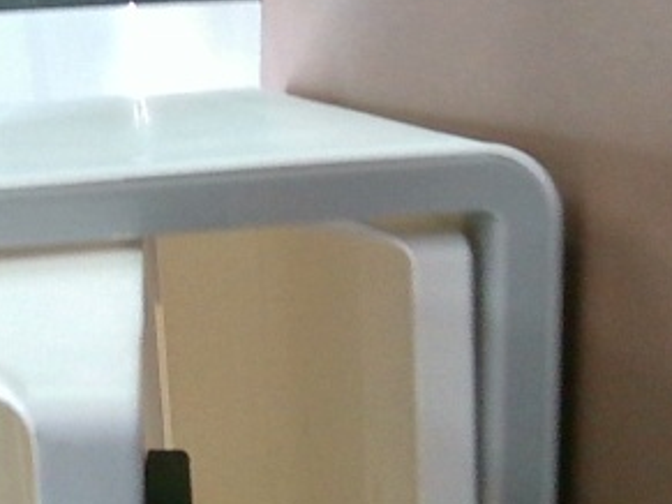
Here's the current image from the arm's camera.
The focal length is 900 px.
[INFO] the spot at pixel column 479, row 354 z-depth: 19 centimeters
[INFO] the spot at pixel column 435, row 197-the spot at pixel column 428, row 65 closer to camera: the spot at pixel column 435, row 197
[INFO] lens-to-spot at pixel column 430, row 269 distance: 19 centimeters
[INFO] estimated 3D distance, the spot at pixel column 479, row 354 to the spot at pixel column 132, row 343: 9 centimeters
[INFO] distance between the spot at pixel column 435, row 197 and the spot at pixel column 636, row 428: 5 centimeters
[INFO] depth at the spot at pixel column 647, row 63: 16 centimeters
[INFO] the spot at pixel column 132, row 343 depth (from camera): 13 centimeters
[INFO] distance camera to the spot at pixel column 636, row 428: 17 centimeters
